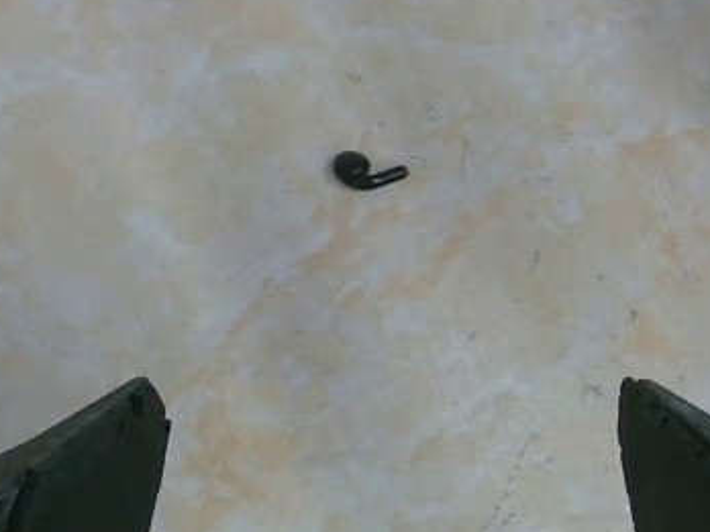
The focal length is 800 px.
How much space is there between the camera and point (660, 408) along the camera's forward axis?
125 mm

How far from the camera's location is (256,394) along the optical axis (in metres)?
0.318

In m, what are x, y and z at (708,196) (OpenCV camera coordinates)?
(0.174, -0.034, 0.385)

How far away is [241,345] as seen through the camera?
320 mm

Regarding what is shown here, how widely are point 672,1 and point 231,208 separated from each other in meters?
0.251

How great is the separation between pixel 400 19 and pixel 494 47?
0.046m

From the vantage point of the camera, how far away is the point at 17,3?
32.8cm

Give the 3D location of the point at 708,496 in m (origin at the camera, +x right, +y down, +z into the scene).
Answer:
(0.047, 0.031, 0.102)

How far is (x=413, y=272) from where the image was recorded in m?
0.343

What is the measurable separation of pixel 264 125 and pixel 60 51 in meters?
0.086

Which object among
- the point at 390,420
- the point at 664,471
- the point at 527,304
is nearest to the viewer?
the point at 664,471

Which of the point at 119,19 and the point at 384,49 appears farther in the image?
the point at 384,49

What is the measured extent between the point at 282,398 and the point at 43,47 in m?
0.170

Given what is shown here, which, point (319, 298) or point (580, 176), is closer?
point (319, 298)

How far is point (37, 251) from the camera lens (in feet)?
1.018

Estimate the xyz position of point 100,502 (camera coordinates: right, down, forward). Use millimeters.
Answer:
(-37, 35, 117)

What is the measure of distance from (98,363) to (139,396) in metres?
0.181

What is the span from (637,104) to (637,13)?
0.049 metres

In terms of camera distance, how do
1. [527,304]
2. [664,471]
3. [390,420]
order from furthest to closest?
[527,304] > [390,420] > [664,471]

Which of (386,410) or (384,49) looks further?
(384,49)

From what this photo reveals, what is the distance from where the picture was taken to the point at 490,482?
1.088 feet

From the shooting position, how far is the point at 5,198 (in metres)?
0.312

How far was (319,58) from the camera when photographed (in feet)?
1.158
